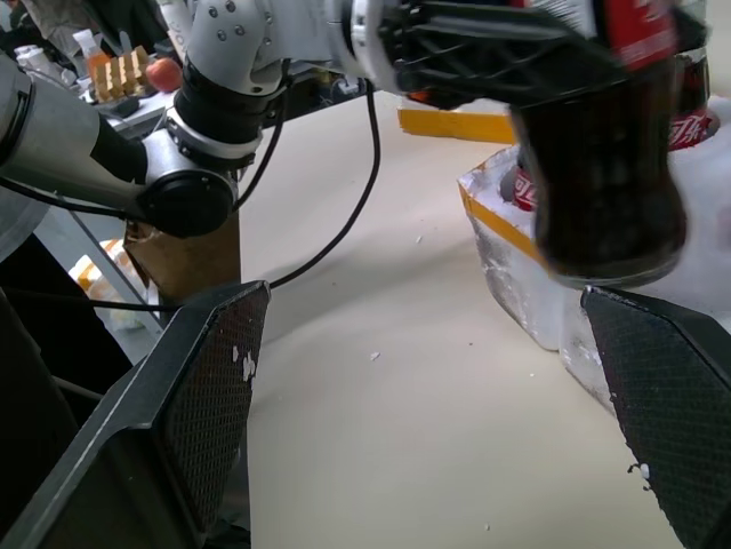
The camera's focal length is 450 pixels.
Q: Depth to the spot at pixel 335,64, please. Answer in cm.
A: around 23.5 centimeters
Q: How far does the camera sit from the spot at pixel 368,365? Answer in cm.
A: around 33.4 centimeters
Q: depth of the spot at pixel 500,235
Answer in cm.
A: around 27.0 centimeters
Q: Give me the depth of the spot at pixel 225,345. Answer in cm.
A: around 7.6 centimeters
Q: What's farther from the viewpoint: the spot at pixel 663,434 or the spot at pixel 193,154?
A: the spot at pixel 193,154
Q: Give the depth of the spot at pixel 322,45 relative to the camera. Answer in cm.
A: around 23.1 centimeters
Q: Give the 3D distance separating the spot at pixel 368,365 and the spot at pixel 663,434. Answer in cm.
A: around 26.7 centimeters
